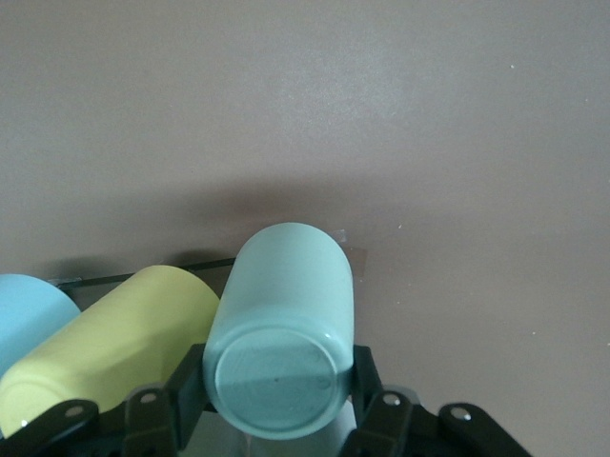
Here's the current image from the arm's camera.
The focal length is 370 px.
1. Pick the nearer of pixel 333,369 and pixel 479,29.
pixel 333,369
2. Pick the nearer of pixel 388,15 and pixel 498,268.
pixel 388,15
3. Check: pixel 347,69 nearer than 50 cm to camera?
yes
